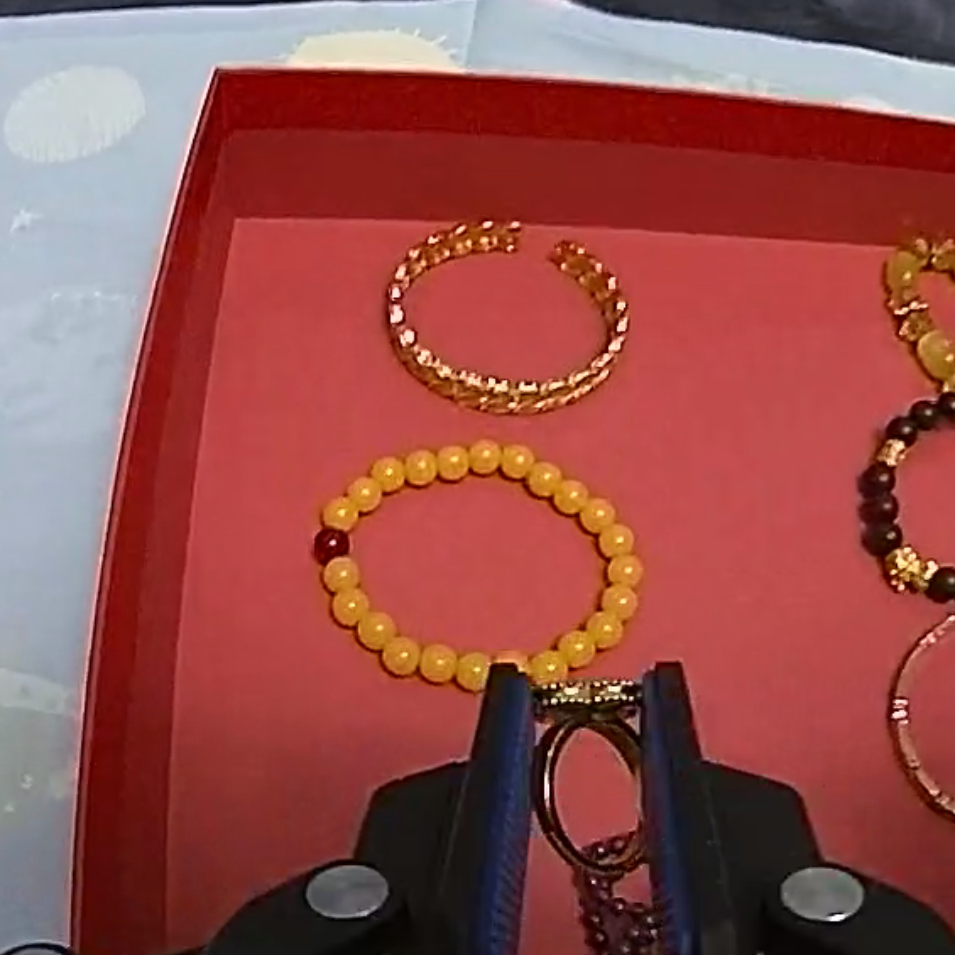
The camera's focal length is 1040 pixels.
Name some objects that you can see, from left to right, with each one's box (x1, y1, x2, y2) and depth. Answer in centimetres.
1. gold bangle: [313, 439, 644, 695]; 20.7 cm
2. gold bangle: [385, 221, 629, 416]; 23.8 cm

